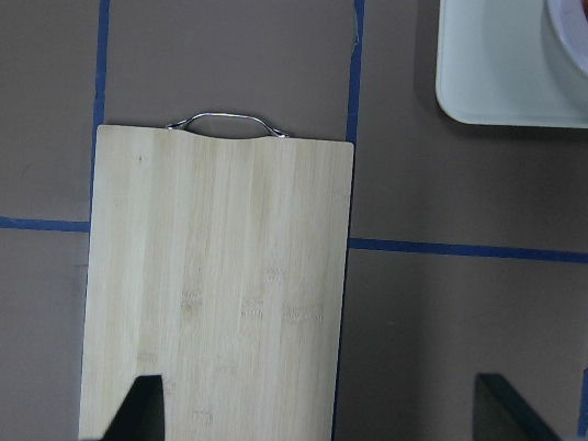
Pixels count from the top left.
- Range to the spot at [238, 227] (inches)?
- 19.0 in
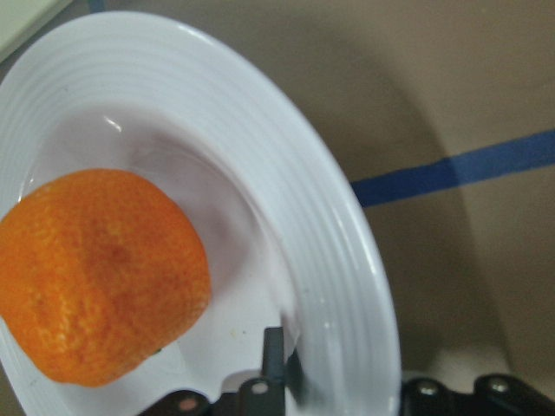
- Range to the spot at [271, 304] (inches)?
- 6.0 in
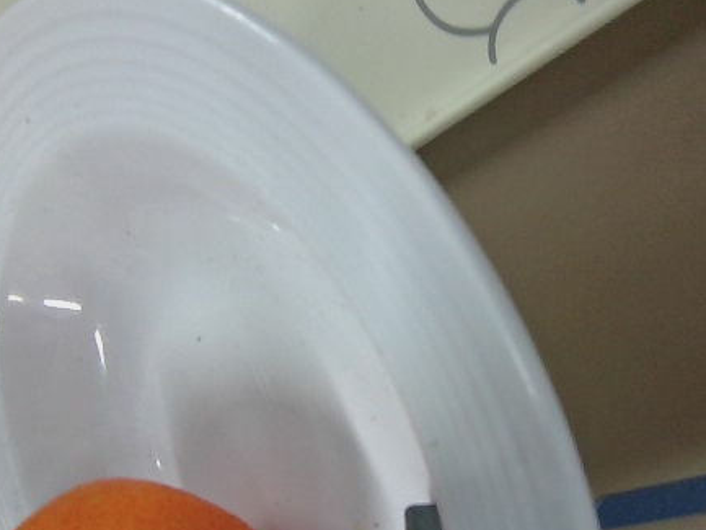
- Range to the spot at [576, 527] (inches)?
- 4.4 in
